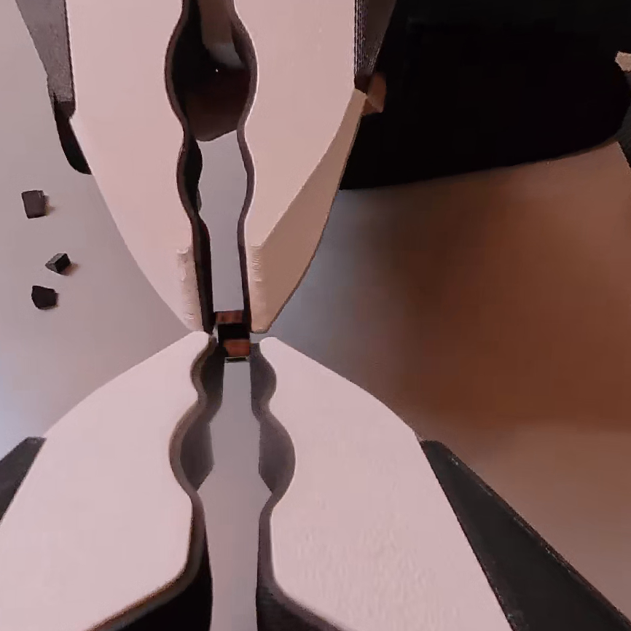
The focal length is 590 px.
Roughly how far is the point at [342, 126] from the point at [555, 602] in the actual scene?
10.0 cm
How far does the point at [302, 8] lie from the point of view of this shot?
The camera is 13.5 cm from the point at [302, 8].
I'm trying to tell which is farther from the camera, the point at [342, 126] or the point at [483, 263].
the point at [483, 263]
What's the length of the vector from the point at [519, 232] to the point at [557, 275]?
Roughly 2.7 cm.
